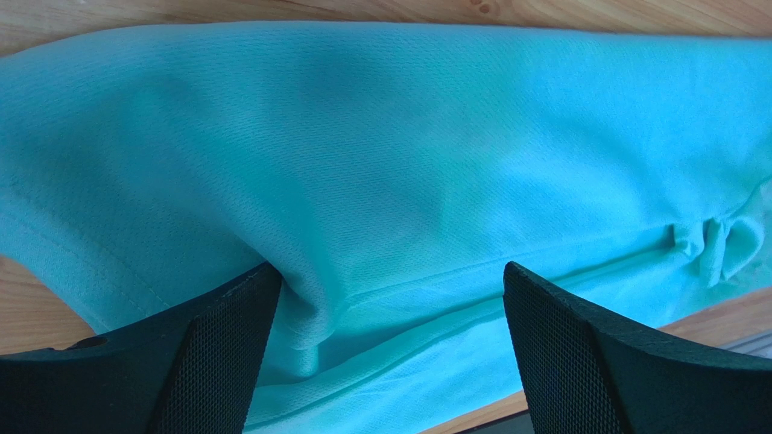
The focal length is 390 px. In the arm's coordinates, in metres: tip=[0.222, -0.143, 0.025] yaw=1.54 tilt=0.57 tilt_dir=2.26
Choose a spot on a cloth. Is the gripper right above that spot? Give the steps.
Cloth: at (387, 157)
Going straight down, the gripper lands at: (376, 253)
Gap right in the picture ≈ 0.006 m
Gap up in the picture ≈ 0.039 m
Picture right, in the arm's axes = (cos(yaw), sin(yaw)) = (cos(1.54), sin(1.54)) = (0.031, 1.000)
Picture up, in the arm's axes = (-sin(yaw), cos(yaw)) = (-1.000, 0.031)
Move = gap right × picture right + gap up × picture up = 0.006 × (0.031, 1.000) + 0.039 × (-1.000, 0.031) = (-0.039, 0.007) m
Target = tip + move = (0.222, -0.143) + (-0.039, 0.007) = (0.183, -0.136) m
Distance to move = √((-0.039)² + 0.007²) = 0.040 m
Lined up (within 0.02 m)? 0.040 ≥ 0.02, so no
